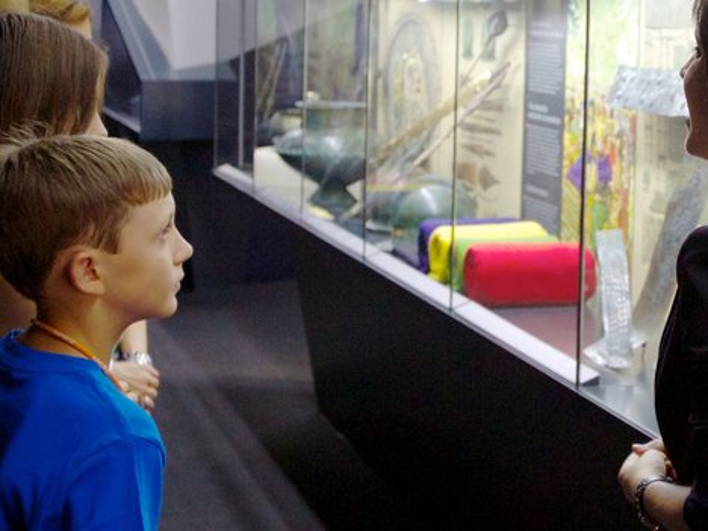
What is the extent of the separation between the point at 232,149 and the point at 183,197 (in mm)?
1610

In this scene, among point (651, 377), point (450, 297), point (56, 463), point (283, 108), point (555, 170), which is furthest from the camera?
point (283, 108)

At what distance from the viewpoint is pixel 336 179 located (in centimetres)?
524

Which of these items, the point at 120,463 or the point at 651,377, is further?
the point at 651,377

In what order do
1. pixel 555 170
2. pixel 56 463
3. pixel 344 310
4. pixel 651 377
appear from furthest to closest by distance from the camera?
pixel 344 310, pixel 555 170, pixel 651 377, pixel 56 463

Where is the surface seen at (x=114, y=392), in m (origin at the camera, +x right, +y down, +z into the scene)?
(-0.22, 0.12, 1.39)

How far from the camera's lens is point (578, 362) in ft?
9.57

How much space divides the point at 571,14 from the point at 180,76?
274 inches

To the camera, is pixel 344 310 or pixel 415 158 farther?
pixel 344 310

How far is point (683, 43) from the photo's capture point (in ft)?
8.28

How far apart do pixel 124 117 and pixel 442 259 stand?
6196 mm

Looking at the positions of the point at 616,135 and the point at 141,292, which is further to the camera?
the point at 616,135

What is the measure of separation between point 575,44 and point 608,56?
291 mm

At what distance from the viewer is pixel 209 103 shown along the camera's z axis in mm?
9041

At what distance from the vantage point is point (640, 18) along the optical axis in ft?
8.78

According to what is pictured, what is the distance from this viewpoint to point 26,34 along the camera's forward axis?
1.72m

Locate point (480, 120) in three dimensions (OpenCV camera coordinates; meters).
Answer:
(0.33, -0.38, 3.81)

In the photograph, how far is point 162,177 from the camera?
1.47 metres

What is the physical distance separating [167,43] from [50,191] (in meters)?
8.88

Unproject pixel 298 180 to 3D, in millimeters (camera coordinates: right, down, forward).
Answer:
(-223, -345, 5941)

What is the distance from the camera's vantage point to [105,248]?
56.4 inches

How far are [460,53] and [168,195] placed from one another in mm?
2523

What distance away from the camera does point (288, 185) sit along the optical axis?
6.15 m
